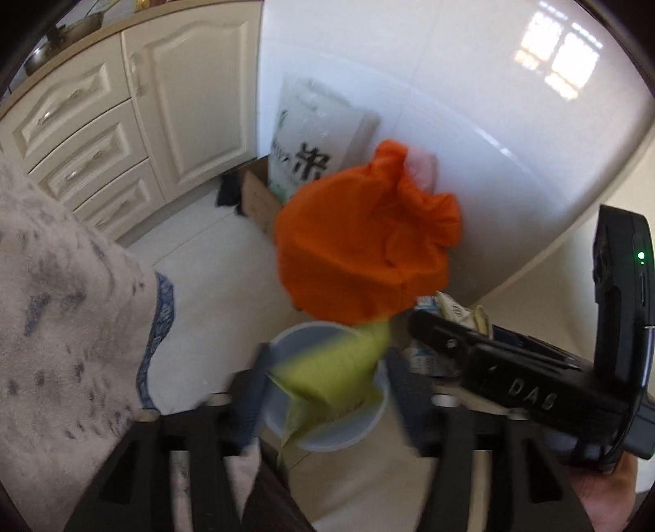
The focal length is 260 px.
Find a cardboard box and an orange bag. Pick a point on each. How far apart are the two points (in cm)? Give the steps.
Cardboard box: at (260, 206), depth ~ 79.3 cm
Orange bag: at (362, 242), depth ~ 51.5 cm
Offset in the image plane ~ 34.0 cm
Depth offset = 79.3 - 51.5 = 27.8 cm
Distance = sqrt(offset in the image plane**2 + depth offset**2) = sqrt(34.0**2 + 27.8**2) = 43.9 cm
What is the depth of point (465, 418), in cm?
6.5
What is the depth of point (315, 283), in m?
0.520
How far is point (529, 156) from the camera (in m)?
0.296
